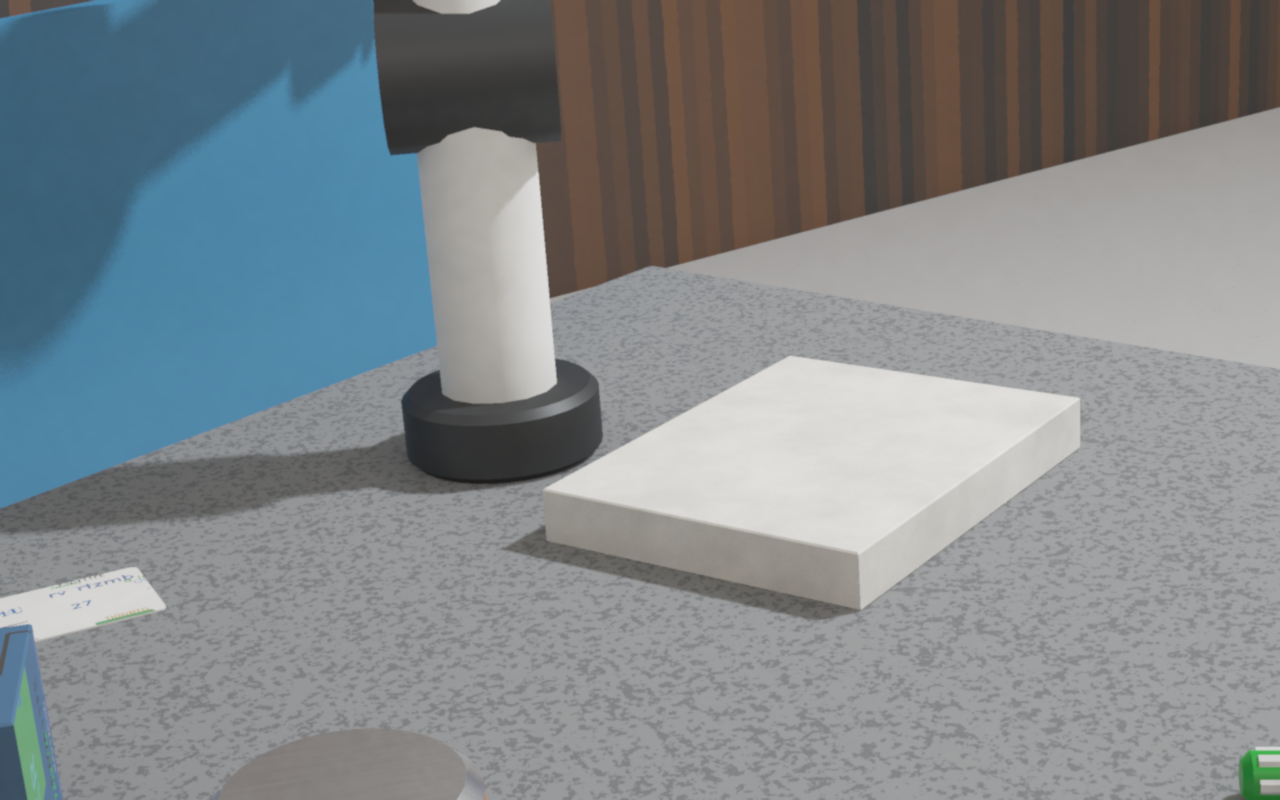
Guess how far the spot at pixel x=530, y=123 is from the lens.
=> 38.8 inches
If I'm looking through this camera, how far away is the spot at pixel x=754, y=383?
=> 41.6 inches
In this photo, does the box at x=815, y=478 lie less than 80 inches from the point the shot was taken from? Return a boolean.
=> true
Give me the direct distance from the spot at pixel x=450, y=153 to the box at x=815, y=478.
=> 9.0 inches
What depth does the camera see the spot at pixel x=166, y=267 at?
=> 48.2 inches
Estimate the real-world distance between the spot at pixel x=854, y=662 and the spot at pixel x=530, y=123.
=> 12.3 inches
How far back is the spot at pixel x=450, y=153 relative to the spot at pixel x=854, y=662, as seen by the camera?
=> 6.8 inches
Can you tell how far the spot at pixel x=927, y=451 is from the camera?
=> 37.5 inches
